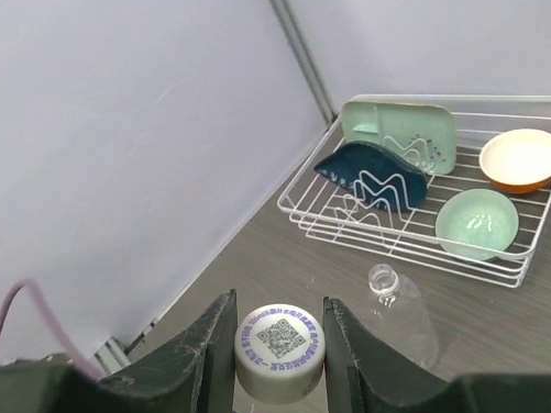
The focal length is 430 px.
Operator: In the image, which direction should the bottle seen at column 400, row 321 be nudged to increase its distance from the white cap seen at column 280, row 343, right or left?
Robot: right
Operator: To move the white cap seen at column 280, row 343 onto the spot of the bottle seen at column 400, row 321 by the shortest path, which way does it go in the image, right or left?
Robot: right
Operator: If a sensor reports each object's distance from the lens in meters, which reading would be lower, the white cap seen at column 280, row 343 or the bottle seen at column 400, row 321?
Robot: the white cap
